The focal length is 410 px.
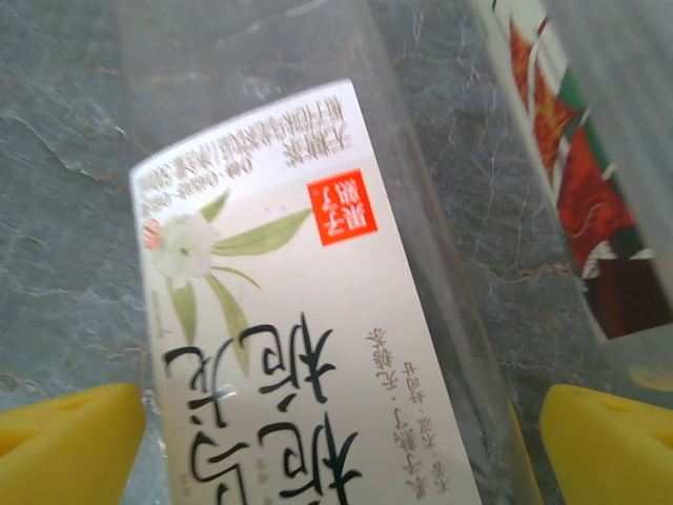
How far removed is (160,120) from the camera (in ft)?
0.514

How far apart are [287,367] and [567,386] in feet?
0.197

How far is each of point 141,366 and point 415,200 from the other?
4.11 inches

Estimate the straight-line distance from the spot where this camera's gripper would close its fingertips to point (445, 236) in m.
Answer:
0.057

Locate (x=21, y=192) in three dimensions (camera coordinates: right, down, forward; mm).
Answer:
(-130, -23, 165)

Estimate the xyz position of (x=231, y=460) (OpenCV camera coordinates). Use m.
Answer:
(-0.019, 0.038, 0.073)

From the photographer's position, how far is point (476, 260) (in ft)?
0.386

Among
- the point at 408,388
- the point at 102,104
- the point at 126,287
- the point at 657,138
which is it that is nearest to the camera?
the point at 408,388

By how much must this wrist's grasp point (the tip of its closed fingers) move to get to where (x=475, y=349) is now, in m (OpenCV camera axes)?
(0.037, -0.008, 0.019)

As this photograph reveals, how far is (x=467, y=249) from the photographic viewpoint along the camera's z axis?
11.9 cm

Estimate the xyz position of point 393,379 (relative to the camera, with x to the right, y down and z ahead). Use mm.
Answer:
(9, 22, 68)

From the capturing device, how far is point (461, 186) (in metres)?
0.124

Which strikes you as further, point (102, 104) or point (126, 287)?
point (102, 104)

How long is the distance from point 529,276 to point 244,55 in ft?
0.415

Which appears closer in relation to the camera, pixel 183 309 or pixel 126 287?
pixel 183 309

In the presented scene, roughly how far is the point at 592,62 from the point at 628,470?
112mm

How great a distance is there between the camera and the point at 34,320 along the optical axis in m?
0.150

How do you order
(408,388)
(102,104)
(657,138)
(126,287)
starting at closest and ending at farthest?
(408,388) → (657,138) → (126,287) → (102,104)

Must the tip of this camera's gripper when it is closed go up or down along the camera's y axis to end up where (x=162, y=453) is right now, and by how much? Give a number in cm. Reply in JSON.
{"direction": "down", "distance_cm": 2.8}

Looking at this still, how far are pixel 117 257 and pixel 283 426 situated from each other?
10.8 cm

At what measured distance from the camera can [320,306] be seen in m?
0.073

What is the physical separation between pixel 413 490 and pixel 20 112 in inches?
8.30

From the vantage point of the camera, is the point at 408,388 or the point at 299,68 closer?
the point at 408,388

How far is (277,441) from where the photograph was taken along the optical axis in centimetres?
7.1

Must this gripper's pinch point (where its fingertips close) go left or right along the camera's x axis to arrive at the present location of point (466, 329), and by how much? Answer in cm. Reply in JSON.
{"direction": "right", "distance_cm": 3.5}

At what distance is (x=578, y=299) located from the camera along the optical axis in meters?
0.109

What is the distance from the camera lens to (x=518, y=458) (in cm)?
10.4
